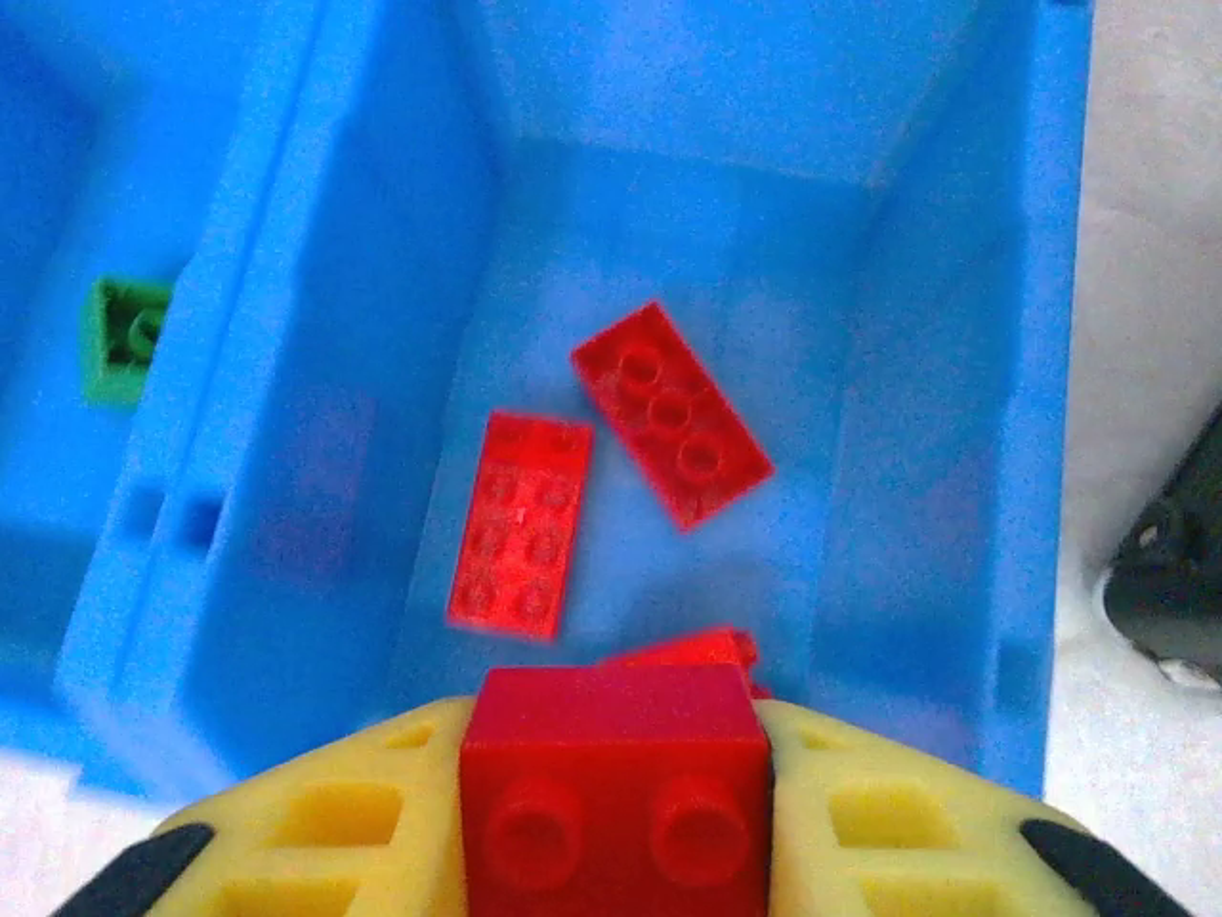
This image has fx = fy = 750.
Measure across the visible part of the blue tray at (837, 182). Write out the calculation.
Real span ≈ 15.3 cm
Edges: (201, 398), (1062, 398)
Apparent span = 1062 - 201 = 861 px
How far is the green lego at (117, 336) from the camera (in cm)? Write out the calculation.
Real span ≈ 4.0 cm
Edges: (97, 403), (134, 281)
Apparent span = √((134 - 97)² + (403 - 281)²) = 127 px
Depth = focal length · real span / apparent span = 750 · 4.0 / 127 = 23.6 cm
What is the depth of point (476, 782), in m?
0.070
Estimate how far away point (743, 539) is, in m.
0.233
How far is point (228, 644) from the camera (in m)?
0.137
